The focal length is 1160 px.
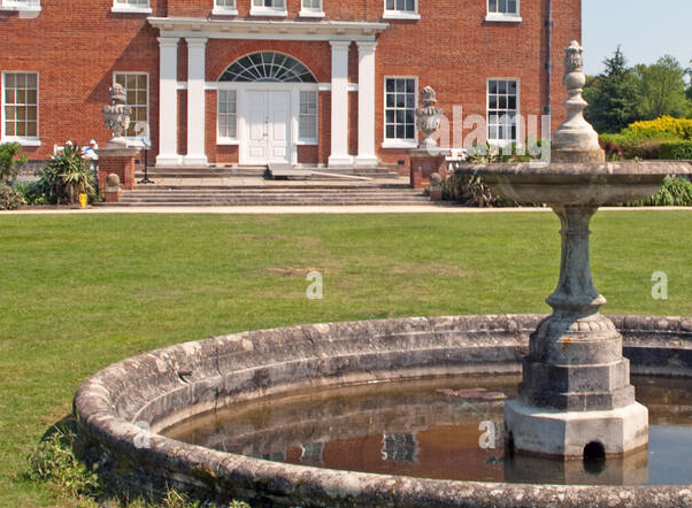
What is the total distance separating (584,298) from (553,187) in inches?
31.9

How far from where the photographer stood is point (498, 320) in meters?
10.00

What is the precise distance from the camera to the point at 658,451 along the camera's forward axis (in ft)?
24.3

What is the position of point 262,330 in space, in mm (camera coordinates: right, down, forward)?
(-654, 608, 9466)

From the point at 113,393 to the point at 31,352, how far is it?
2.92m

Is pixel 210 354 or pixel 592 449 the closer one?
pixel 592 449

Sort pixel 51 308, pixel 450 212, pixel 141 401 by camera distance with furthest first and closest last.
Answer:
pixel 450 212, pixel 51 308, pixel 141 401

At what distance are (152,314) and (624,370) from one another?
231 inches

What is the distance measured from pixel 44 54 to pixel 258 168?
293 inches

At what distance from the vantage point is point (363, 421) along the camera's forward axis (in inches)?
329

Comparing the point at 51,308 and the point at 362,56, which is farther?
the point at 362,56

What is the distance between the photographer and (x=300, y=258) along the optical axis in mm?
16986

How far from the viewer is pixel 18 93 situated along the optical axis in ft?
119

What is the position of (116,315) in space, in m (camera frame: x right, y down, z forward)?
(-2.26, 0.60, 11.95)

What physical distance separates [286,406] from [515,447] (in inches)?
82.4

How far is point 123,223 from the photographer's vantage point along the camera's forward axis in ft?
75.4

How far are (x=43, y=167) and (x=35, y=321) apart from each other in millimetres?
20203

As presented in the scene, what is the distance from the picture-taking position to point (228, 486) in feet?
19.3

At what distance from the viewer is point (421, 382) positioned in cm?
958

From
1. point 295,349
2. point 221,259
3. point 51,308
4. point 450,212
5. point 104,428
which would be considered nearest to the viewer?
point 104,428

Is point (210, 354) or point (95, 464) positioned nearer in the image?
point (95, 464)

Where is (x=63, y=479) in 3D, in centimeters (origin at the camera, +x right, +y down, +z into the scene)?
(-153, 124, 668)

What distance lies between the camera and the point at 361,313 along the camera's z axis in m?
11.8
